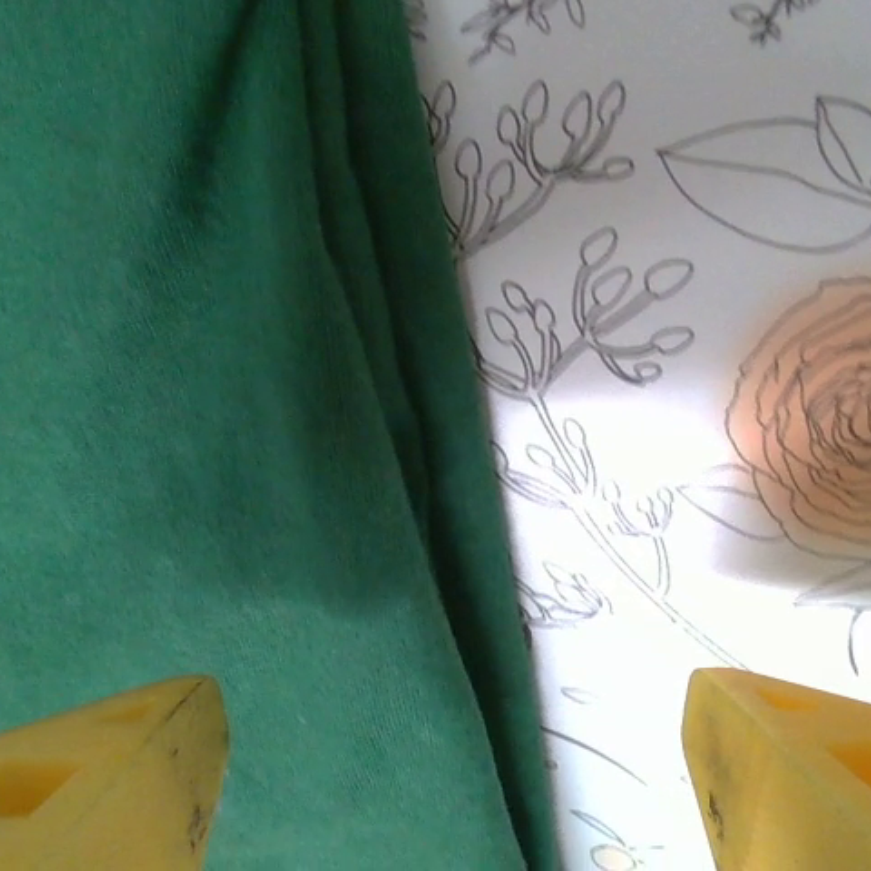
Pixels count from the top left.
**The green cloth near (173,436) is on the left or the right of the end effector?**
left

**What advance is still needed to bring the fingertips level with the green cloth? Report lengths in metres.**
0.029 m

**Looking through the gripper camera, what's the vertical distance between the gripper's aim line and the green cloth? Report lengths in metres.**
0.026 m up

